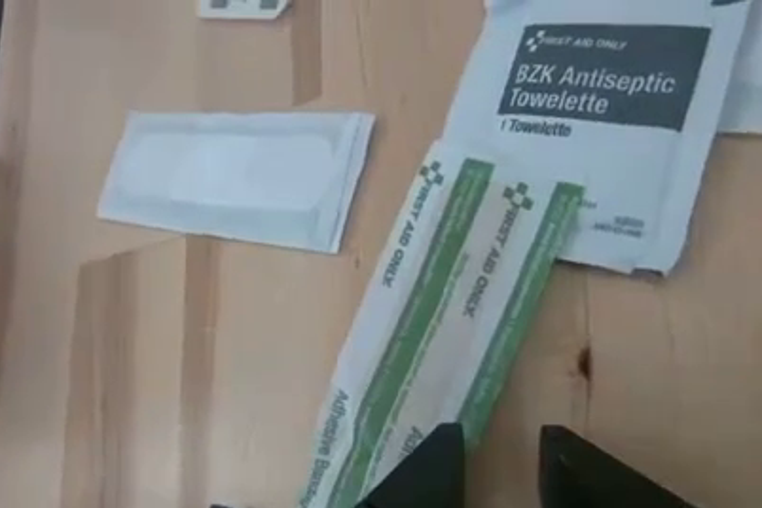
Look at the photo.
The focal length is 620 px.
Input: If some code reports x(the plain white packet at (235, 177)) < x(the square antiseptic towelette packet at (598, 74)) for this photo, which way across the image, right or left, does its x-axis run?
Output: right
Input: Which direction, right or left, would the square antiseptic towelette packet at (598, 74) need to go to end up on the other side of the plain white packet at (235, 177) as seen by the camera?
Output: left
